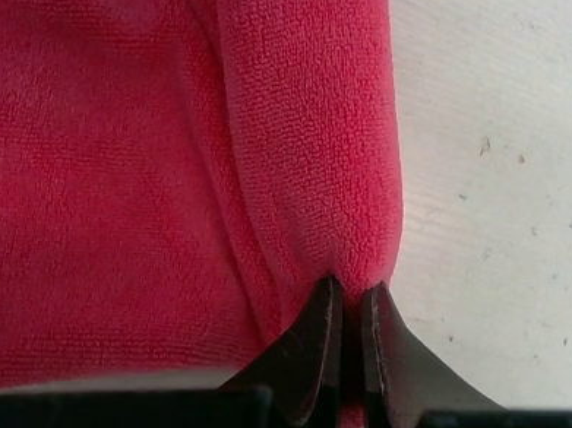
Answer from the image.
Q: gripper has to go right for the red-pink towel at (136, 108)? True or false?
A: False
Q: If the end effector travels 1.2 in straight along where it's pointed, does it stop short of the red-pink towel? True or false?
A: True
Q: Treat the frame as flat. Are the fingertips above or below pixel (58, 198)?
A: Below
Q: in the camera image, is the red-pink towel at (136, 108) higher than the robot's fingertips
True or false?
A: True
